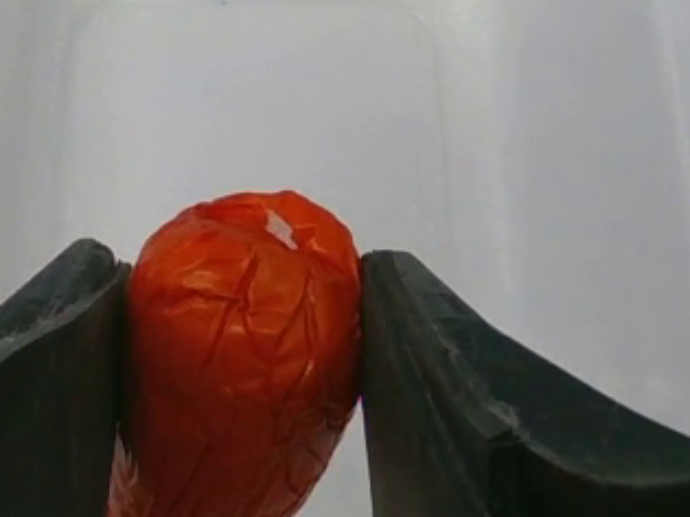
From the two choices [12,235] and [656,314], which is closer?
[656,314]

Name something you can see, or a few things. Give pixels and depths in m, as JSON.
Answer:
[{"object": "orange-red cone", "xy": [239, 351], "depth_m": 0.120}]

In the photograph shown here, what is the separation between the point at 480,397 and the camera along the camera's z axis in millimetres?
88

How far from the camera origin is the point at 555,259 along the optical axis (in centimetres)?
43.7

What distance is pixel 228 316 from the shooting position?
0.394ft

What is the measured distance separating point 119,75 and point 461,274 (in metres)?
0.198

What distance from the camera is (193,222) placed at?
12.9cm

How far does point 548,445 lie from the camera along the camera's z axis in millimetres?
75

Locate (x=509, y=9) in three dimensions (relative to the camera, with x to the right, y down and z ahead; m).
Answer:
(0.084, -0.128, 0.483)

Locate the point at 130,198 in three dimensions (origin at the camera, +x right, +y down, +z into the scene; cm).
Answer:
(-10.5, -3.0, 45.3)

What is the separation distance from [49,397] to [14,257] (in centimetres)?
37.8

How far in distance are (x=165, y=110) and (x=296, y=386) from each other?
0.366 metres

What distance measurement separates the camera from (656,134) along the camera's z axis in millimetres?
354

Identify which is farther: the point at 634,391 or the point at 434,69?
the point at 434,69

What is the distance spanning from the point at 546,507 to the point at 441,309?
0.203ft

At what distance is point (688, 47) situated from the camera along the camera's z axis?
0.351 m

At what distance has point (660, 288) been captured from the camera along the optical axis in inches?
13.91

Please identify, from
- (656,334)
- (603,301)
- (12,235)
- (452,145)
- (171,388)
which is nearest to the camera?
(171,388)
